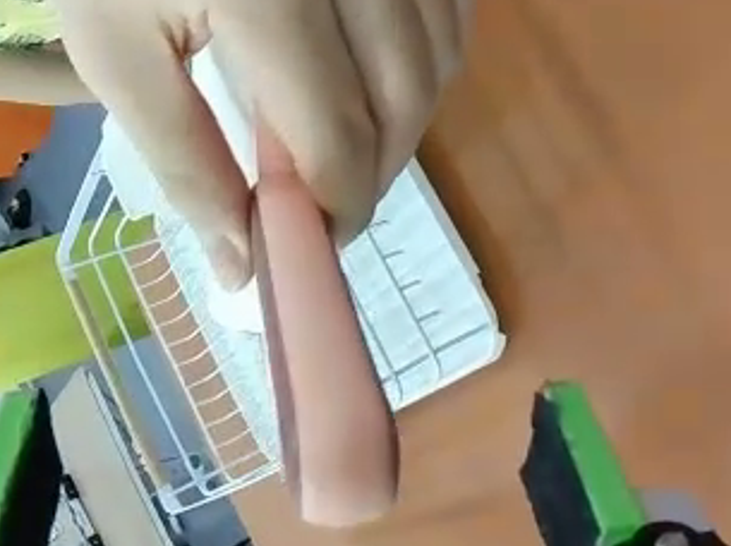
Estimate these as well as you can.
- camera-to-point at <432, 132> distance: 24 in
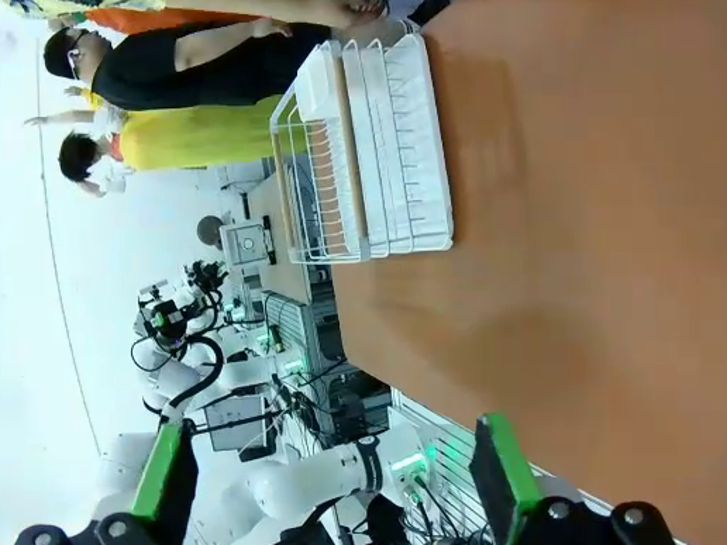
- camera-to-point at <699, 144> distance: 13 in
